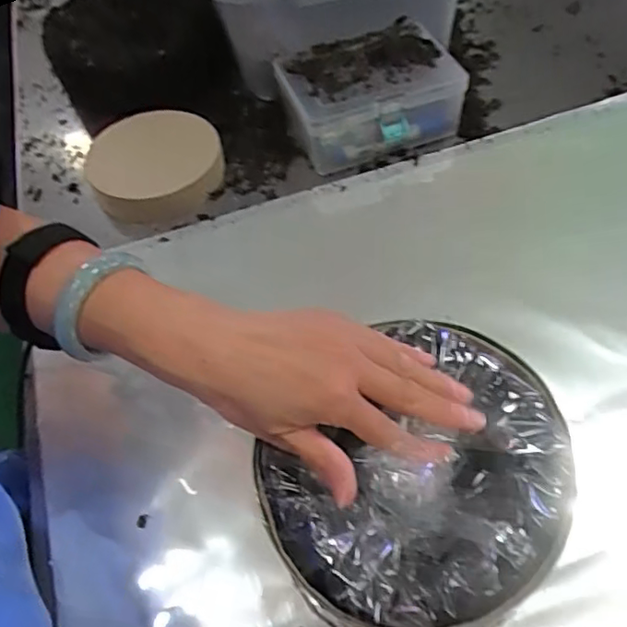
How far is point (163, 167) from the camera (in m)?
0.59
